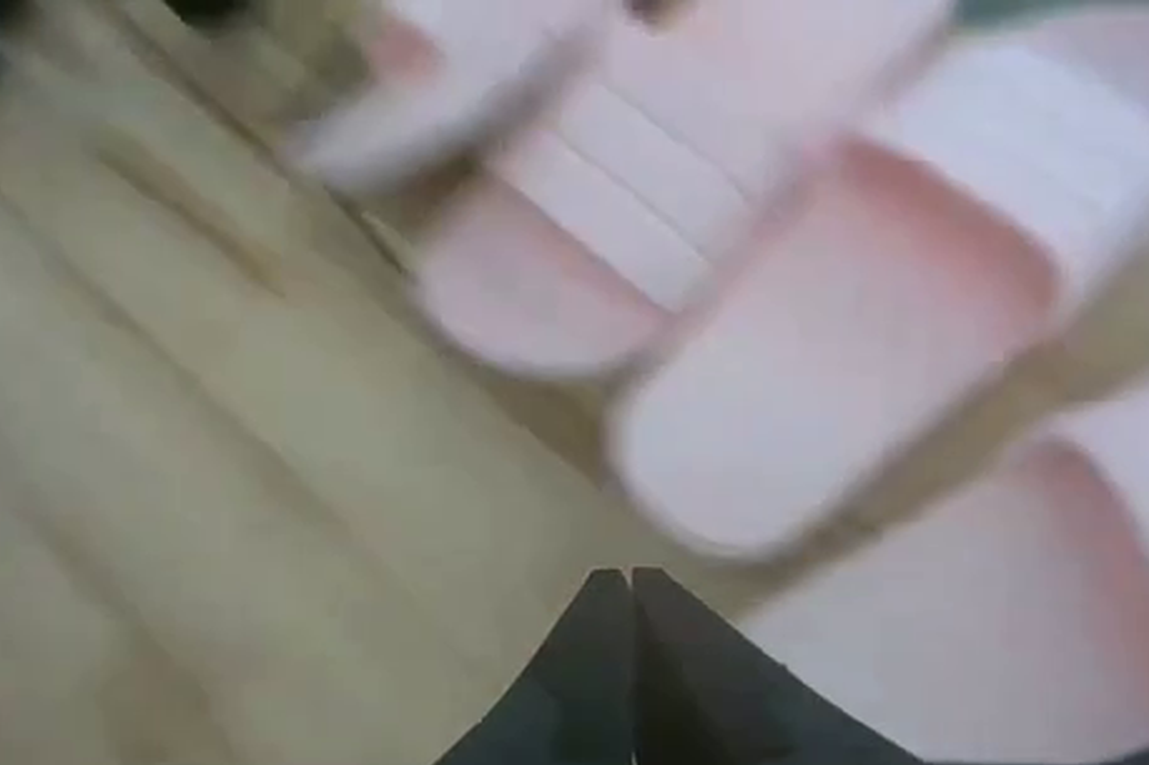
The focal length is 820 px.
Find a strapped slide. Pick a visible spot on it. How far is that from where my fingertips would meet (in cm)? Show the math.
Where the fingertips would meet: at (633, 597), depth ≈ 10.9 cm
Strapped slide: at (999, 186), depth ≈ 25.3 cm
Forward = object depth - fingertip depth = 25.3 - 10.9 = 14.4 cm
Right of the fingertips ≈ 12.9 cm
Down from the fingertips ≈ -10.4 cm
Total distance = √(forward² + right² + down²) = √(14.4² + 12.9² + (-10.4)²) = 22.0 cm
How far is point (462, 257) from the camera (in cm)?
31.3
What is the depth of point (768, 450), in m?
0.278
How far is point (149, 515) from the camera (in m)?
0.514
